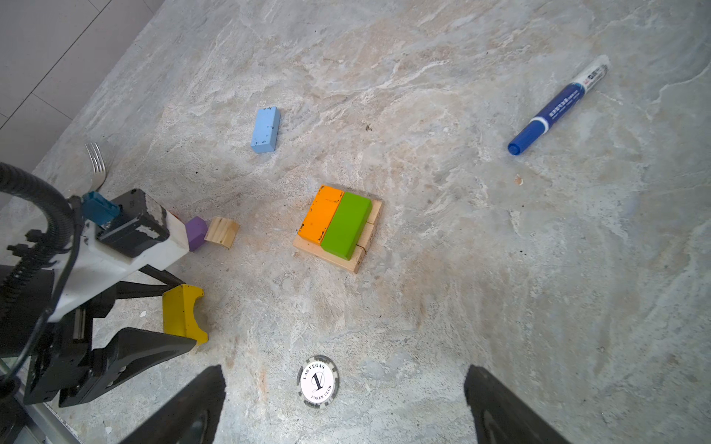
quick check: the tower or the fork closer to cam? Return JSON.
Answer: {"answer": "tower"}
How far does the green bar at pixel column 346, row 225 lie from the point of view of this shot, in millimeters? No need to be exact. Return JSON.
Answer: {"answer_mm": 246}
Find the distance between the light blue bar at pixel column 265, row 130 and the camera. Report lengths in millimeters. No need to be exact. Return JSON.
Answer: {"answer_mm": 338}
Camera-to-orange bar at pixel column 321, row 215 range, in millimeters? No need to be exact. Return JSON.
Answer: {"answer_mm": 257}
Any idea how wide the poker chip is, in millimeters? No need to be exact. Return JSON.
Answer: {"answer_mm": 38}
